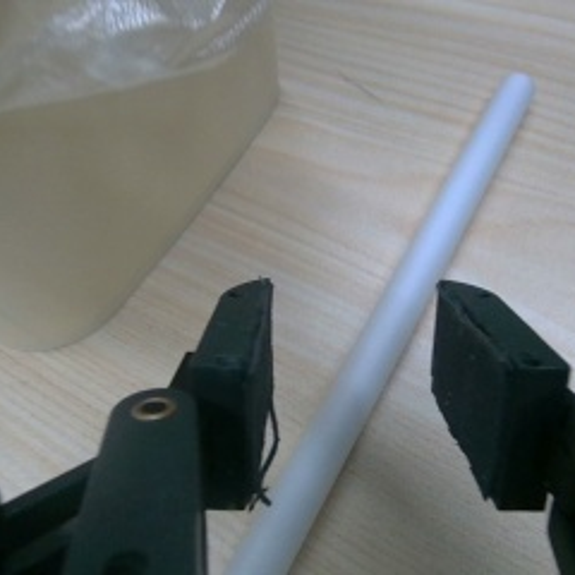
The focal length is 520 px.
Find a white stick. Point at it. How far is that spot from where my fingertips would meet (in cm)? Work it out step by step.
Where the fingertips would meet: pixel (349, 317), depth ≈ 11.2 cm
White stick: pixel (269, 549), depth ≈ 11.4 cm
Forward = object depth − fingertip depth = 11.4 − 11.2 = 0.2 cm
Right of the fingertips ≈ -1.7 cm
Down from the fingertips ≈ 5.1 cm
Total distance = √(forward² + right² + down²) = √(0.2² + (-1.7)² + 5.1²) = 5.4 cm
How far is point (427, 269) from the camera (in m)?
0.152
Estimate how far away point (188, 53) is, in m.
0.103
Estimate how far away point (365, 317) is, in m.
0.150
